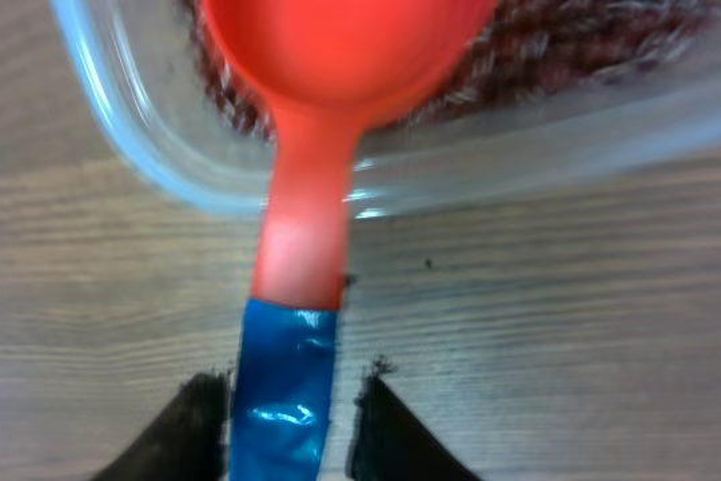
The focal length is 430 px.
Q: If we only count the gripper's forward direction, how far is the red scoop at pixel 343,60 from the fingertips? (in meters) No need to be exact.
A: 0.03 m
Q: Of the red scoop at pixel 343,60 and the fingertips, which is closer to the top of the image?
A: the red scoop at pixel 343,60
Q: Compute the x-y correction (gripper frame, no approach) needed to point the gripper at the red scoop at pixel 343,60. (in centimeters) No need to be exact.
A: 1 cm right, 7 cm up
